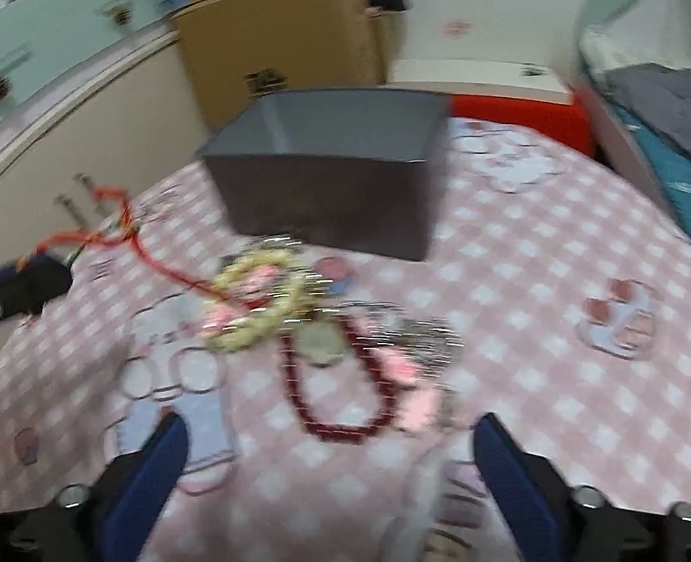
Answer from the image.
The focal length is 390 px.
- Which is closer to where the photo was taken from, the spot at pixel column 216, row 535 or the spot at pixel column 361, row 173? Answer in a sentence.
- Of the spot at pixel column 216, row 535 and the spot at pixel column 361, row 173, the one in front from the camera's view is the spot at pixel column 216, row 535.
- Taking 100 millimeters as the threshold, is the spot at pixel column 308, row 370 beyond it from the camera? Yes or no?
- Yes
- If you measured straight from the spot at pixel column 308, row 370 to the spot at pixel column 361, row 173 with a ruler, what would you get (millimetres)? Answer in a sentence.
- The spot at pixel column 361, row 173 lies at a distance from the spot at pixel column 308, row 370 of about 102 millimeters.
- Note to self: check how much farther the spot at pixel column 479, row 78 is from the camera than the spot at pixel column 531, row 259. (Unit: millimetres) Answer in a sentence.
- Along the viewing axis, the spot at pixel column 479, row 78 lies beyond the spot at pixel column 531, row 259 by 972 millimeters.
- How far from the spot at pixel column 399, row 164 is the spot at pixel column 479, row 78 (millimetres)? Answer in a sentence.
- In the real scene, the spot at pixel column 479, row 78 and the spot at pixel column 399, row 164 are separated by 1284 millimeters, point to point.
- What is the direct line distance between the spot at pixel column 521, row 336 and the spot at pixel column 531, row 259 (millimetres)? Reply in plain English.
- Straight-line distance, the spot at pixel column 521, row 336 to the spot at pixel column 531, row 259: 56 millimeters.
